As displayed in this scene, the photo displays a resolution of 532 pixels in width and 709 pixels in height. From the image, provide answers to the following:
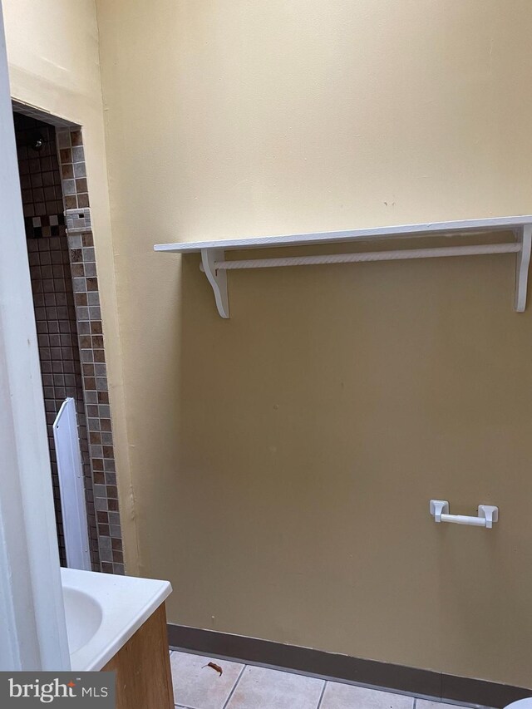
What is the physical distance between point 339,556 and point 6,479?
1.48 meters

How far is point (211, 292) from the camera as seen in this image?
176 centimetres

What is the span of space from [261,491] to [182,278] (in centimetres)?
79

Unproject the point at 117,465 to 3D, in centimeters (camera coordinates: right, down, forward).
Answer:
(-54, 41, 189)

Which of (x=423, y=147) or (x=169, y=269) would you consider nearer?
(x=423, y=147)

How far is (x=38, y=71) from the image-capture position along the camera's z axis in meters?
1.53

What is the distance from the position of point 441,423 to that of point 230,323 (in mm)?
750

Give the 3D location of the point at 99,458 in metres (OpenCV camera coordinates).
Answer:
(-0.61, 0.38, 1.89)

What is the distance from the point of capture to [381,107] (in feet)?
4.93

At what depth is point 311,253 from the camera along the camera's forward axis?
163cm

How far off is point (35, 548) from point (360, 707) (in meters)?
1.61

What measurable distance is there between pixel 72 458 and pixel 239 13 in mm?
1529

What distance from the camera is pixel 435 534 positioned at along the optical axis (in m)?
1.61

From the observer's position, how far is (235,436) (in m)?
1.80

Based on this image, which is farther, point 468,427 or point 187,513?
point 187,513

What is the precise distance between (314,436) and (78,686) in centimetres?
122

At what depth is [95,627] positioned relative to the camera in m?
0.97

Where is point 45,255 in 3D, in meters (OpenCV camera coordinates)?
(-0.88, -0.39, 2.05)

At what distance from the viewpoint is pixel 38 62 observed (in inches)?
60.2

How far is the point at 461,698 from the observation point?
164 centimetres
